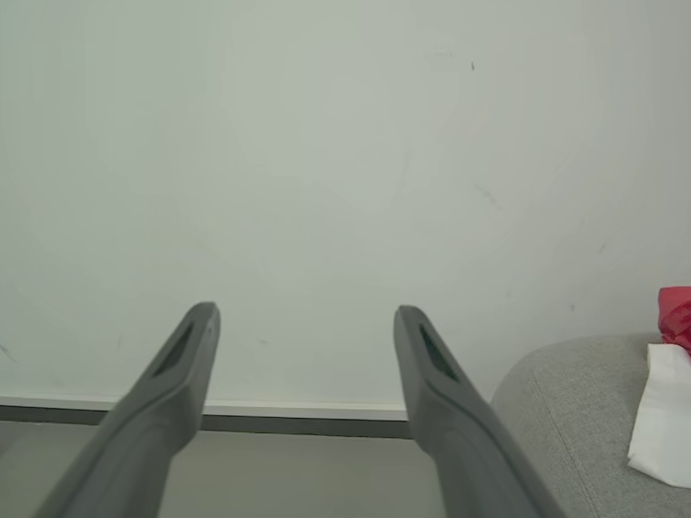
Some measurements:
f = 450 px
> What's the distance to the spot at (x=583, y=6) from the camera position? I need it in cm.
roughly 54.5cm
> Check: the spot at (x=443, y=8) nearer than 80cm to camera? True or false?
true
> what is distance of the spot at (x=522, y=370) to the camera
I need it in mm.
roughly 452mm
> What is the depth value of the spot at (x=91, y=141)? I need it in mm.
roughly 657mm
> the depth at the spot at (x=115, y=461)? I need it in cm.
roughly 6.4cm
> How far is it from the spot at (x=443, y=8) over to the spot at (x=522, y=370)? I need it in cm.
roughly 43.3cm
